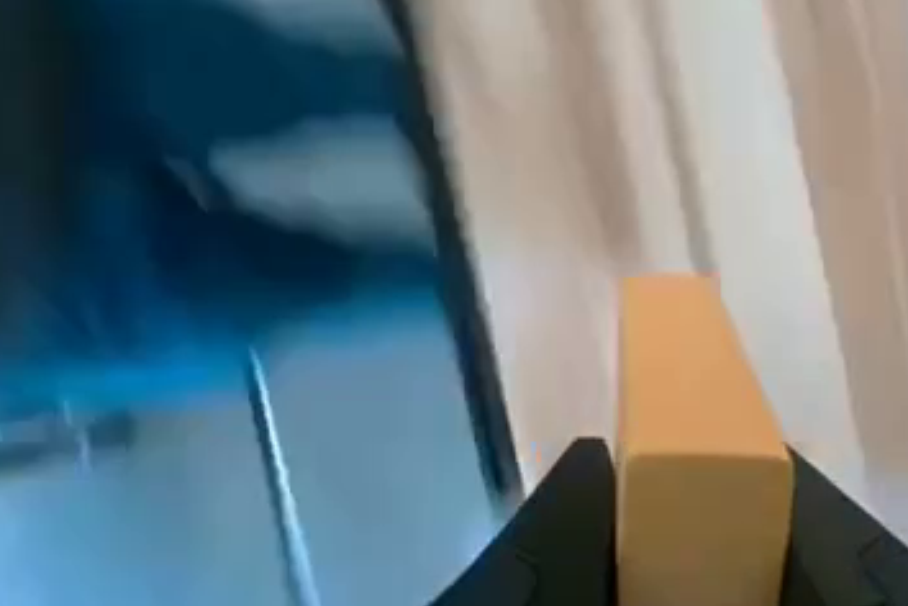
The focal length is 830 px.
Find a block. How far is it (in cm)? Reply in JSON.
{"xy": [693, 496], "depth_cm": 7.2}
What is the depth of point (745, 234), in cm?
26.4
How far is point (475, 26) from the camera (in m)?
0.32
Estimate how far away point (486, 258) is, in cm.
33.0
